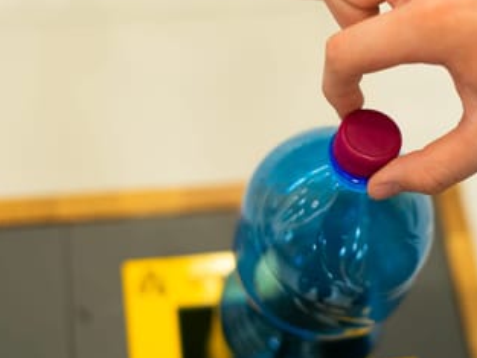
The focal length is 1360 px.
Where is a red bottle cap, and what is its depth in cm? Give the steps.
Position in the image: (366, 142)
Edges: (340, 166), (390, 119)
Span in pixels = sqrt((390 - 340)^2 + (166 - 119)^2) = 69 px
True span ≈ 2.9 cm
Distance = focal length * true span / span in pixels = 1360 * 2.9 / 69 = 57.2 cm
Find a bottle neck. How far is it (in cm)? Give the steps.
Position in the image: (345, 174)
Edges: (328, 145), (361, 192)
Span in pixels = sqrt((361 - 328)^2 + (192 - 145)^2) = 57 px
True span ≈ 2.5 cm
Distance = focal length * true span / span in pixels = 1360 * 2.5 / 57 = 59.6 cm
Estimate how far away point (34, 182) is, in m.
0.746
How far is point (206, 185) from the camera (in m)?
0.758
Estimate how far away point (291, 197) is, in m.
0.638
